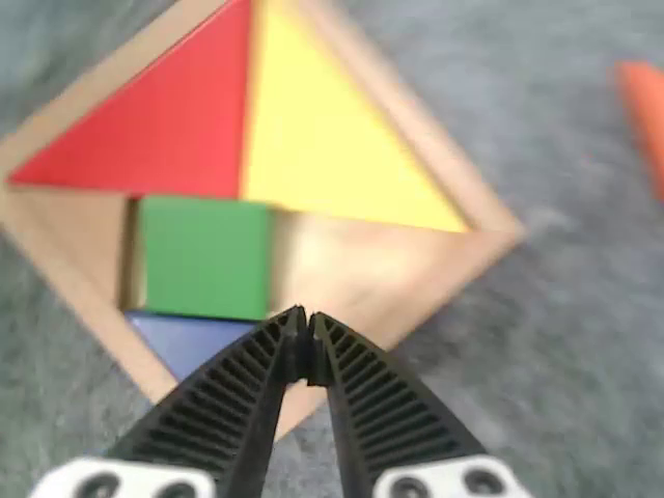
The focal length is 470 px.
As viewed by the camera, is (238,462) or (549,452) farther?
(549,452)

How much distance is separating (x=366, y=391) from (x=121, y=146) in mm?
107

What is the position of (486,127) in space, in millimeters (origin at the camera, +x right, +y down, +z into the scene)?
(54, -40, 160)

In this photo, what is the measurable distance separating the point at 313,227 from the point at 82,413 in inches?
3.74

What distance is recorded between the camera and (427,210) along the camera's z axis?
153 mm

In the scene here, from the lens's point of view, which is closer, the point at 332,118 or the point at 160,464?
the point at 160,464

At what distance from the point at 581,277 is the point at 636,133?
5.3 centimetres

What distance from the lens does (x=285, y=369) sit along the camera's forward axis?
114mm

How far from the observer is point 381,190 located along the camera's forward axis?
153 millimetres

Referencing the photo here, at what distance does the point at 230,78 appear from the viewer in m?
0.149

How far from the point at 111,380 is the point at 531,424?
0.454ft

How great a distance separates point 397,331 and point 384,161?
0.183 ft

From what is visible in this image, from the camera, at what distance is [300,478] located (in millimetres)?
153

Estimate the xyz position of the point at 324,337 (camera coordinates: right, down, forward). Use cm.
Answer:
(-0.1, 2.3, 11.6)

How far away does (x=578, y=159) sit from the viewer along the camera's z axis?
0.528ft

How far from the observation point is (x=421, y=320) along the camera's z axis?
15.6cm

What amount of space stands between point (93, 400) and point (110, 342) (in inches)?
0.83

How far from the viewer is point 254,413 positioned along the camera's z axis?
0.090m

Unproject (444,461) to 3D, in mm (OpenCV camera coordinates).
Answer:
(19, 36, 78)

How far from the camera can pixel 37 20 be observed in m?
0.157

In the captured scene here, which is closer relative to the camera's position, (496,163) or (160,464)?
(160,464)
